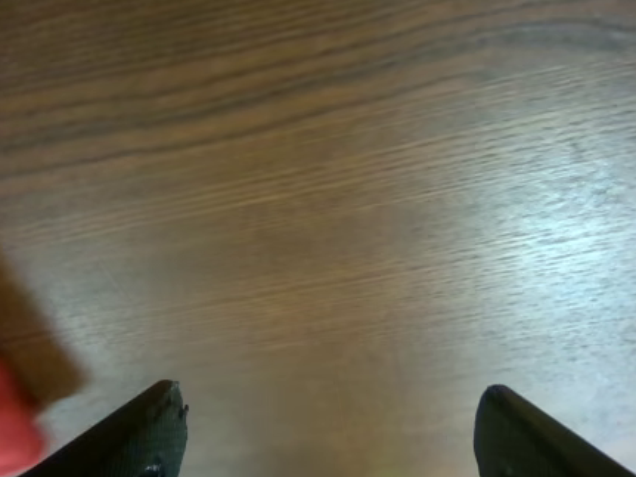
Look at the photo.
Estimate the true distance between the point at [216, 302] and the point at [366, 247].
(1) 4.6 centimetres
(2) 7.2 centimetres
(3) 11.3 centimetres
Answer: 2
Need depth of the point at [216, 302] from the camera.
(1) 42.0 centimetres
(2) 21.5 centimetres
Answer: 2
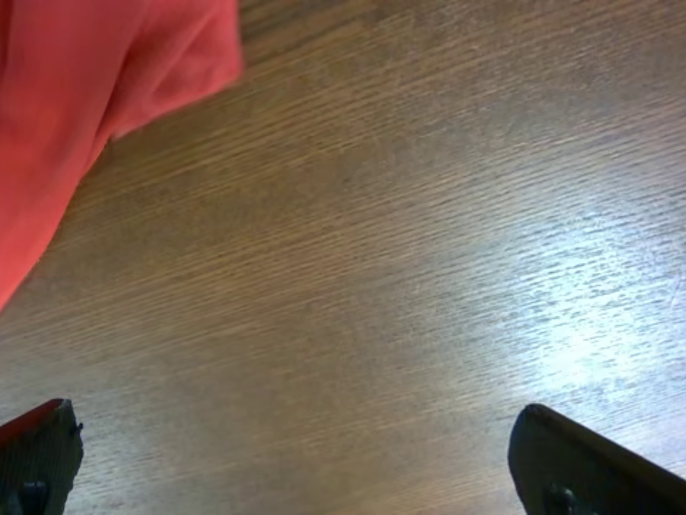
Estimate the true distance between the point at [160, 448] and the point at [326, 462].
(1) 33.7 centimetres
(2) 17.3 centimetres
(3) 8.8 centimetres
Answer: 3
Need depth of the point at [160, 448] from the camera.
(1) 23.7 centimetres
(2) 49.6 centimetres
Answer: 1
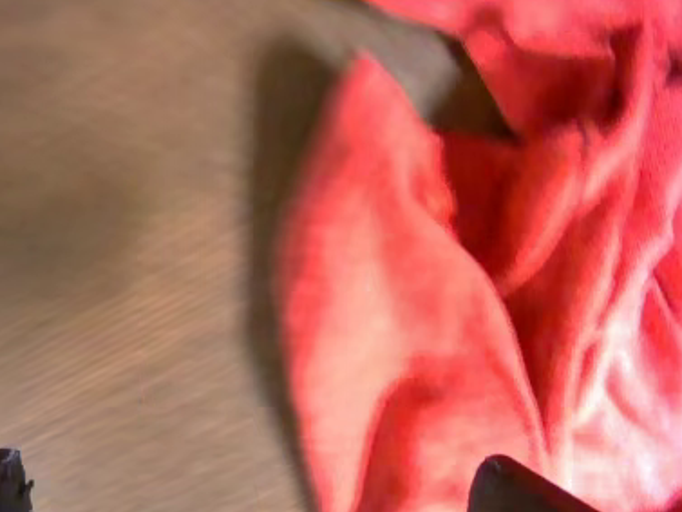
Estimate the true distance between the point at [422, 205] and the point at [606, 404].
(1) 4.6 centimetres
(2) 9.1 centimetres
(3) 17.8 centimetres
(4) 2.4 centimetres
Answer: 2
Need depth of the point at [263, 427] from the camera.
(1) 4.0 centimetres
(2) 1.9 centimetres
(3) 8.4 centimetres
(4) 17.4 centimetres
Answer: 4
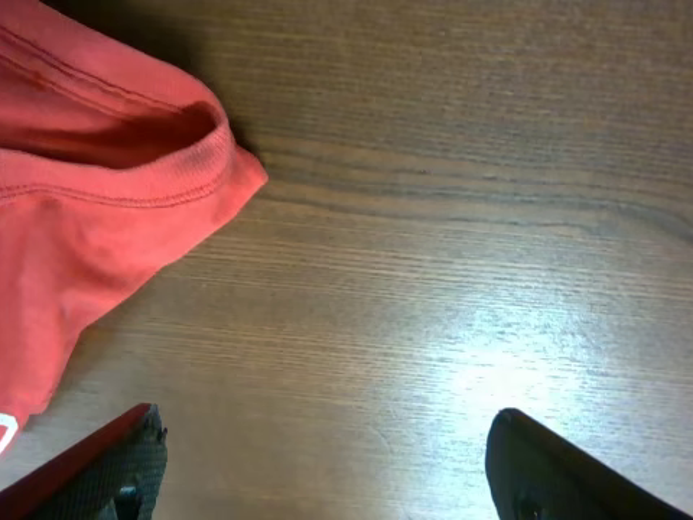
Estimate the true distance between the point at [179, 140] and the point at [687, 250].
(1) 22.8 centimetres
(2) 47.9 centimetres
Answer: 1
Need depth of the point at [687, 250] from the camera.
(1) 21.8 centimetres
(2) 45.1 centimetres
(3) 31.3 centimetres
(4) 15.1 centimetres
Answer: 1
